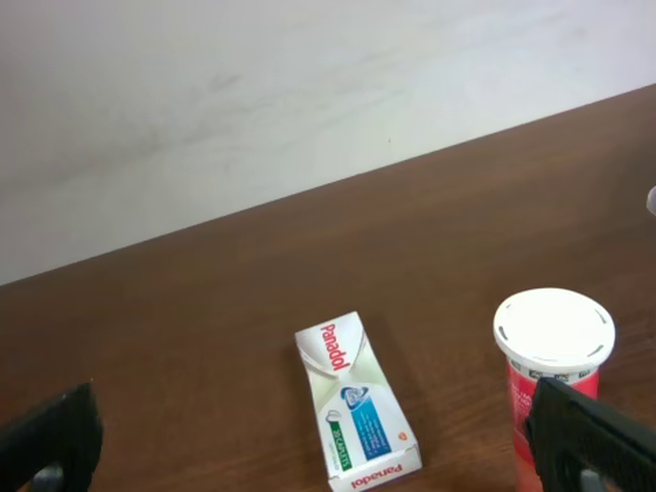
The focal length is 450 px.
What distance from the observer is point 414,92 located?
0.584m

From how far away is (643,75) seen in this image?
0.609 metres

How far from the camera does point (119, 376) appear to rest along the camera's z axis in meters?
0.393

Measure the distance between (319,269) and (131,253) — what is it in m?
0.307

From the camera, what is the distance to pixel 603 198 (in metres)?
0.421

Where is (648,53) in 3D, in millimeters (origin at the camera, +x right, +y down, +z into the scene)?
(428, -256, 596)

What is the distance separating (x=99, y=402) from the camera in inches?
14.66

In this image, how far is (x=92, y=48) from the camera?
512 millimetres

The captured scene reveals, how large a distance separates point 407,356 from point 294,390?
87 mm

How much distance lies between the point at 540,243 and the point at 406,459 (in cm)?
23.9

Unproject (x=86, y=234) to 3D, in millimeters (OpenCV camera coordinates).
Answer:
(-343, -16, 621)

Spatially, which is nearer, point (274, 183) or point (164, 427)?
point (164, 427)

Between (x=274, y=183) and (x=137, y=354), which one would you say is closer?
(x=137, y=354)

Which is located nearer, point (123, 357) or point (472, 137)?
point (123, 357)

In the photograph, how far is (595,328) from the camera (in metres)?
0.139

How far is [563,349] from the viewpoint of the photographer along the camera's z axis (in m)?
0.137

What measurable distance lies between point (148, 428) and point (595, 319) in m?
0.315
